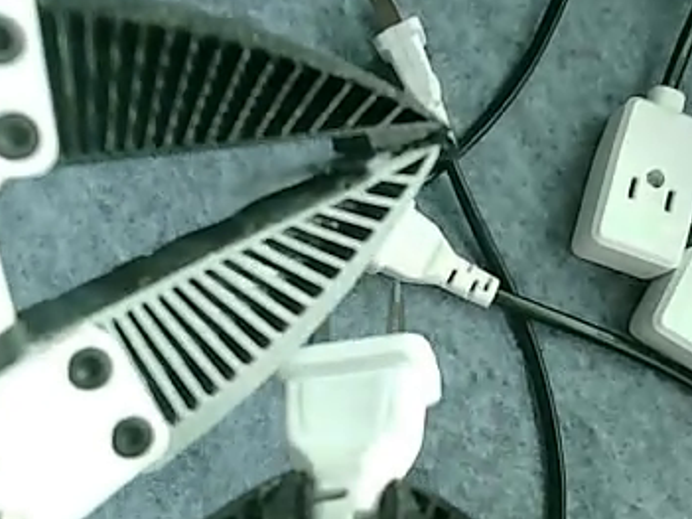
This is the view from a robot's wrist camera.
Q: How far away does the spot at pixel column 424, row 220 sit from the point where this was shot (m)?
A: 0.258 m
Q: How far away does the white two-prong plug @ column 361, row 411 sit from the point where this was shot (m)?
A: 0.116 m
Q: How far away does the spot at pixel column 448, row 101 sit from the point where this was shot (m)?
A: 0.278 m
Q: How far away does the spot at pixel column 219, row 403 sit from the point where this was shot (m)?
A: 0.119 m
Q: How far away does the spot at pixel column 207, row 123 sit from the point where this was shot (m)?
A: 0.119 m
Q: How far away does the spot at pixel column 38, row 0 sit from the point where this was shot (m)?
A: 0.105 m
